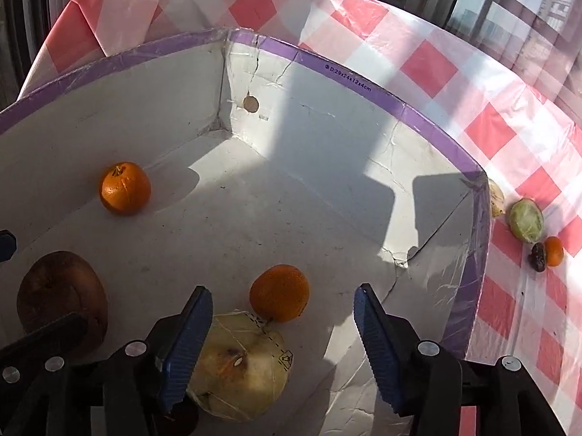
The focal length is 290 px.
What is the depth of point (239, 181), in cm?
26.5
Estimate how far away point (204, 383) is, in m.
0.131
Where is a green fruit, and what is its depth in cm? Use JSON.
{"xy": [525, 220], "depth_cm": 28.4}
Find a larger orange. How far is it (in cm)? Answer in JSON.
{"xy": [125, 189], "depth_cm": 19.9}
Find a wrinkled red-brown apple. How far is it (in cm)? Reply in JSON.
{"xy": [62, 299], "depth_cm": 12.2}
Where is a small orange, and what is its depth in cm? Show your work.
Position in the image: (280, 292)
Endpoints: (253, 310), (306, 279)
Span in pixels = √((306 - 253)² + (310 - 279)²) = 61 px
True span ≈ 3.8 cm
Depth = focal length · true span / span in pixels = 290 · 3.8 / 61 = 18.1 cm
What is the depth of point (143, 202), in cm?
21.7
